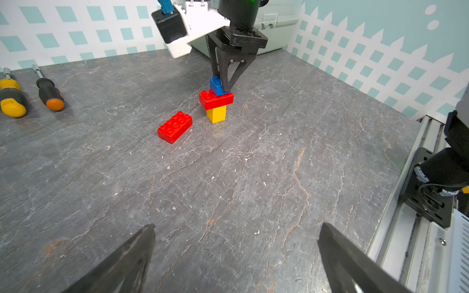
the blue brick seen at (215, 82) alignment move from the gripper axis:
1.5 in left; 1.7 in up.
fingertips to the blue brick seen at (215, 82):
10.5 in.
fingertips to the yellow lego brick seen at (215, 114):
10.7 in.
